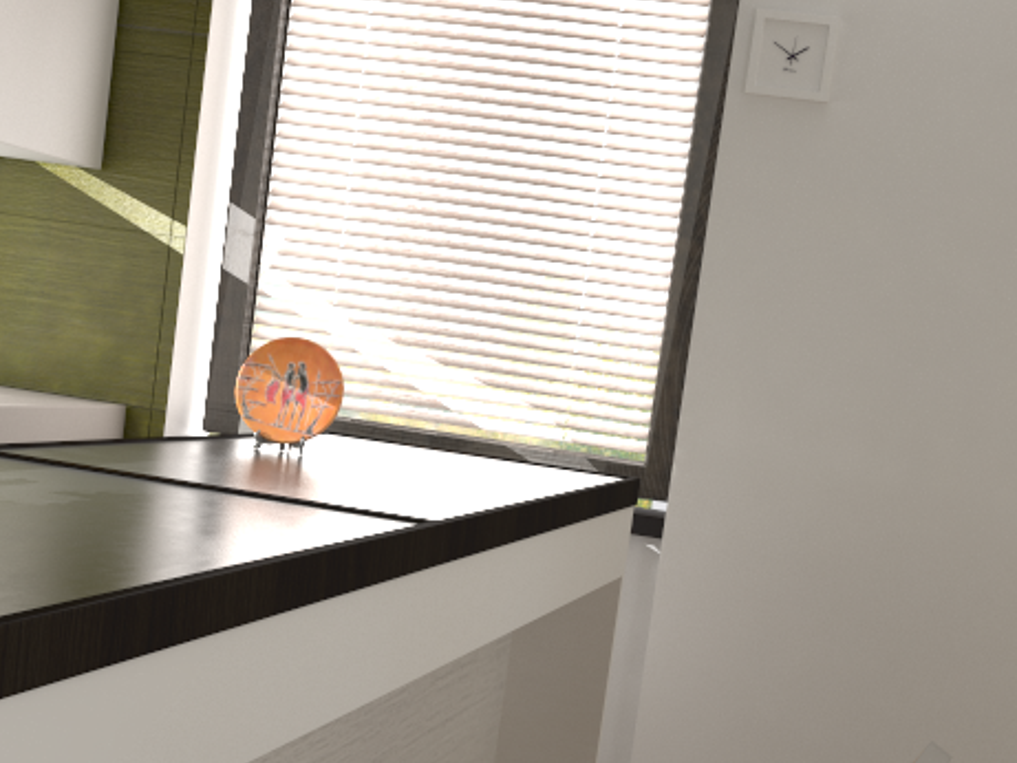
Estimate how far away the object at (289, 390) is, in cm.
327.6
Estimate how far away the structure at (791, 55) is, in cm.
422.8
